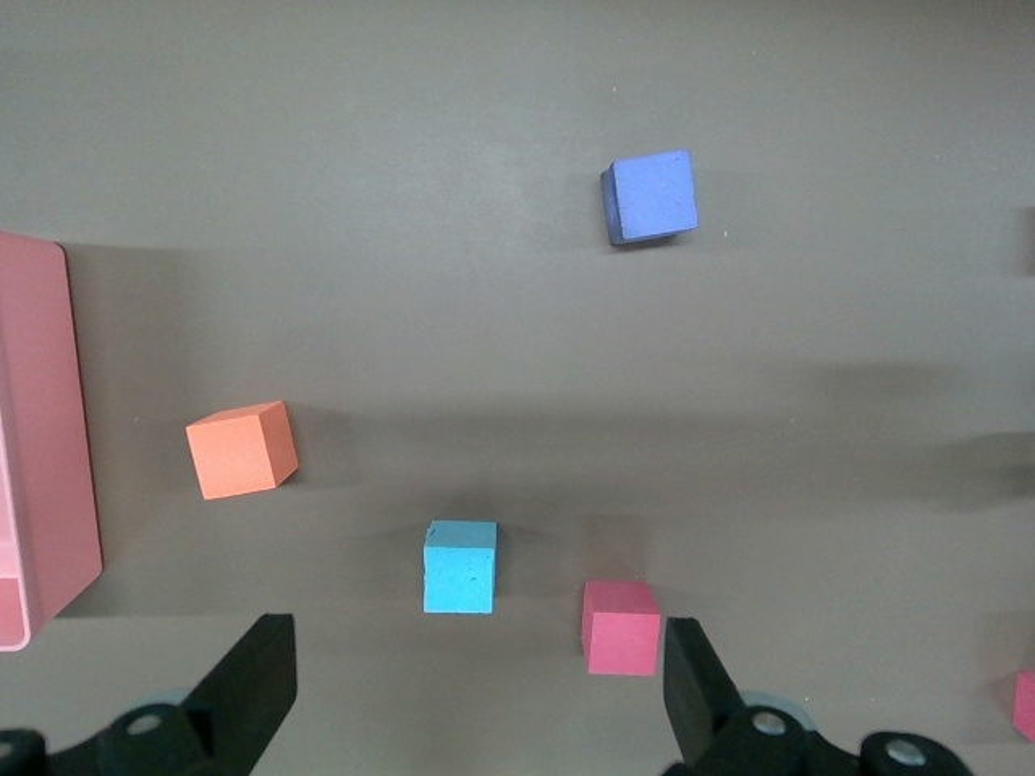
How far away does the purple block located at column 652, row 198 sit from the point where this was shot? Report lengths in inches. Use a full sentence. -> From the viewpoint of this photo, the purple block located at column 652, row 198 is 19 inches away.
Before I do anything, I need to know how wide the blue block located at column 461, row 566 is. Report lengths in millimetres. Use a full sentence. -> The physical width of the blue block located at column 461, row 566 comes out to 58 millimetres.
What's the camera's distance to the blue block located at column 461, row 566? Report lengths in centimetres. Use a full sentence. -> The blue block located at column 461, row 566 lies at roughly 51 centimetres from the camera.
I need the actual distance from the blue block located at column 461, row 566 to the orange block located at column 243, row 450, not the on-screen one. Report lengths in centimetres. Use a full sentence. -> distance from the blue block located at column 461, row 566 to the orange block located at column 243, row 450 is roughly 20 centimetres
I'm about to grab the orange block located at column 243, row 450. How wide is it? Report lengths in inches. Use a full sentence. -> The breadth of the orange block located at column 243, row 450 is about 3 inches.
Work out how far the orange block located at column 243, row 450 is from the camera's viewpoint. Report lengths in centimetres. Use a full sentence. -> From the viewpoint of this photo, the orange block located at column 243, row 450 is 50 centimetres away.
